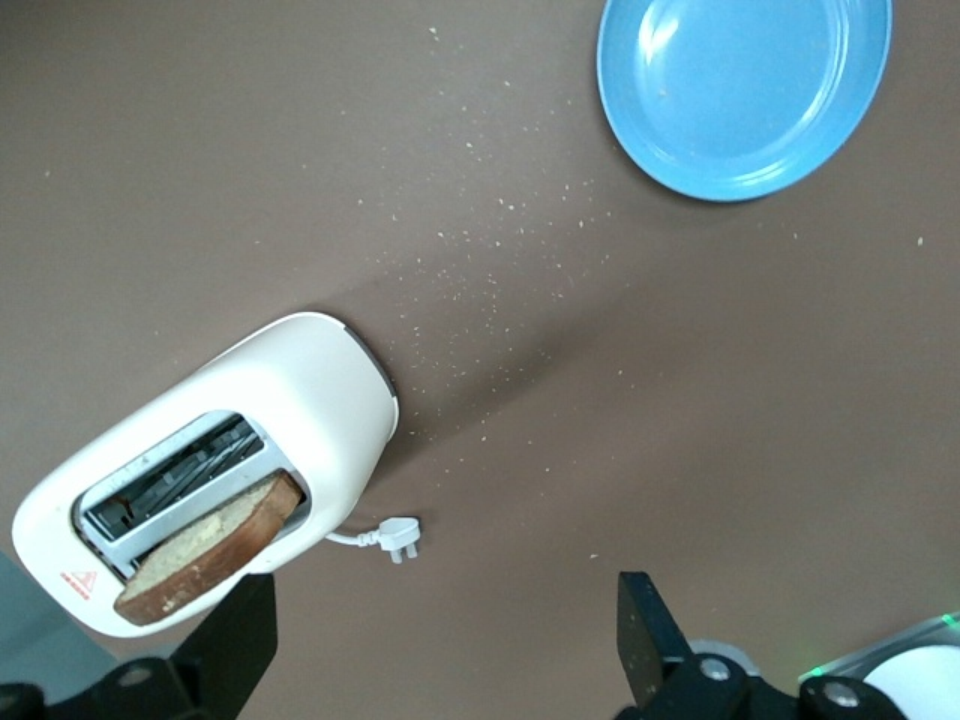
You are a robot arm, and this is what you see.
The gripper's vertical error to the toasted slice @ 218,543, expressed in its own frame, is 1.6 inches down.
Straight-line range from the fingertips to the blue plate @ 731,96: 16.3 inches.
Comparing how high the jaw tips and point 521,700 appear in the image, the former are higher.
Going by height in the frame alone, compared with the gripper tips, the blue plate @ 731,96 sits higher.
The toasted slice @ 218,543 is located 7.4 inches from the end effector's fingertips.
